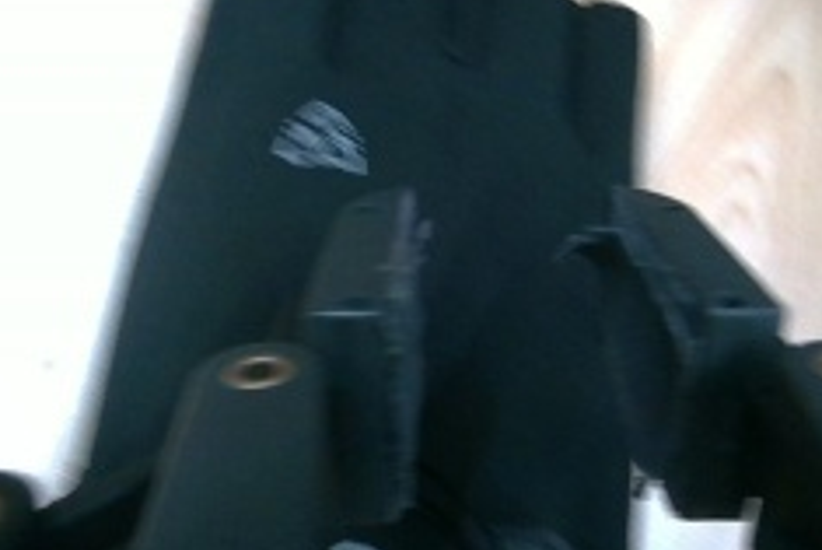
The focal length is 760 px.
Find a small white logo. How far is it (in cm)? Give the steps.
Pixel: (316, 141)
Opposite edges: (282, 130), (362, 140)
Span in the image = √((362 - 282)² + (140 - 130)²) = 81 px
Real span ≈ 1.8 cm
Distance from the camera = focal length × real span / span in the image = 760 × 1.8 / 81 = 16.9 cm
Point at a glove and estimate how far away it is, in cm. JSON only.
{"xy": [411, 68], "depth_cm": 18.7}
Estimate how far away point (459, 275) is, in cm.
16.9
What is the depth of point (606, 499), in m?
0.153
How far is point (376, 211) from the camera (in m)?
0.102
